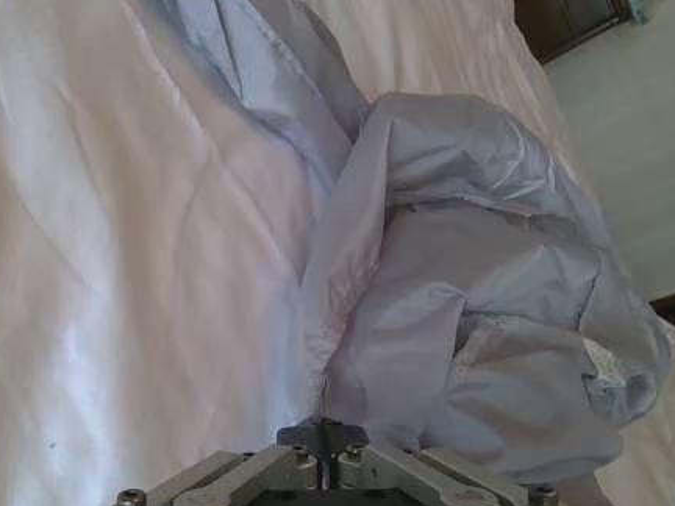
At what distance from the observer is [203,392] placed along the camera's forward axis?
0.718 feet

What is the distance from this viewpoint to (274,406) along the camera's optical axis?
0.832 ft

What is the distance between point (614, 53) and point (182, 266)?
350.0cm

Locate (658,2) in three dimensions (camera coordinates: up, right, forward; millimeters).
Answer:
(1179, 1509, 3123)

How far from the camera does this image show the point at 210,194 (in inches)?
10.16

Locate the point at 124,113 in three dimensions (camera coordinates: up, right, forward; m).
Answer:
(0.053, -0.080, 0.229)

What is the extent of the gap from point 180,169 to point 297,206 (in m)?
0.08

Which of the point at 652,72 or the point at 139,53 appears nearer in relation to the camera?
the point at 139,53

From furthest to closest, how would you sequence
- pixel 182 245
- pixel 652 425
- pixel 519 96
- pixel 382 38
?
pixel 519 96 → pixel 652 425 → pixel 382 38 → pixel 182 245

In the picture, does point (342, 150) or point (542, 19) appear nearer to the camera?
point (342, 150)

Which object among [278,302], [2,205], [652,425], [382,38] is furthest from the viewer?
[652,425]

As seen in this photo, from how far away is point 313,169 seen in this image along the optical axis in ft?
1.13

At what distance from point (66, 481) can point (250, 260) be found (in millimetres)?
124

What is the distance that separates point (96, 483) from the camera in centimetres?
17.2

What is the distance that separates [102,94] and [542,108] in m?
1.25

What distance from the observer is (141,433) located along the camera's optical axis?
19.0 cm

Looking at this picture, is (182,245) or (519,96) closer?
(182,245)

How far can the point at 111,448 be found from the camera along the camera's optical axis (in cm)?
17.9

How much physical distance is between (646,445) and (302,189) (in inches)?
31.98

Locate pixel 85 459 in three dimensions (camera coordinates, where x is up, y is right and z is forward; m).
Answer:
(-0.061, -0.074, 0.171)

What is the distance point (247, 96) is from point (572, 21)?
2.87m

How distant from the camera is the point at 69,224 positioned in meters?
0.19

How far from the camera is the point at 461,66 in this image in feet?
2.62
